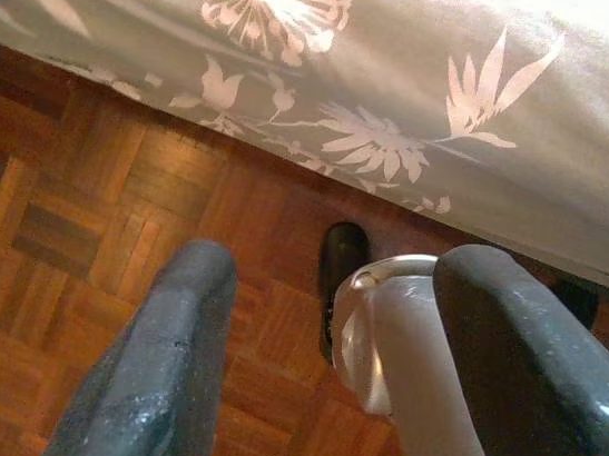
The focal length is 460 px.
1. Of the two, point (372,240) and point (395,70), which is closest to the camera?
Point (395,70).
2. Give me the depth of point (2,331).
703 mm from the camera.
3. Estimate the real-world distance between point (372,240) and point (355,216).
~44 mm
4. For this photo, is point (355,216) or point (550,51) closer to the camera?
Pretty sure it's point (550,51).
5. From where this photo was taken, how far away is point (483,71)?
Looks like 233 mm.
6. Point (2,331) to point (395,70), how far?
Approximately 747 mm.
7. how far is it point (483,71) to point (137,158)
559 mm or so.
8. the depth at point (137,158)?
Around 671 mm.
